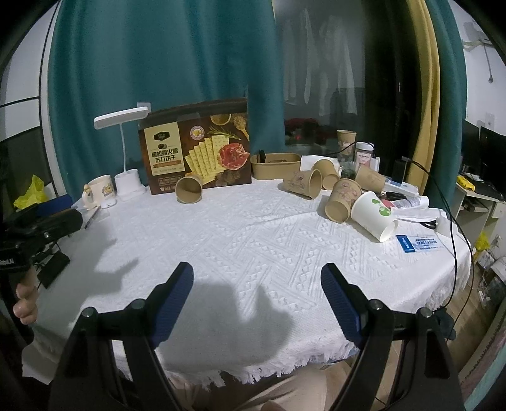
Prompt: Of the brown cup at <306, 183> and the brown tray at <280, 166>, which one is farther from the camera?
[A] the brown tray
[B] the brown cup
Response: [A] the brown tray

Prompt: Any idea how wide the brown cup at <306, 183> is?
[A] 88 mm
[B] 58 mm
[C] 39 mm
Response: [B] 58 mm

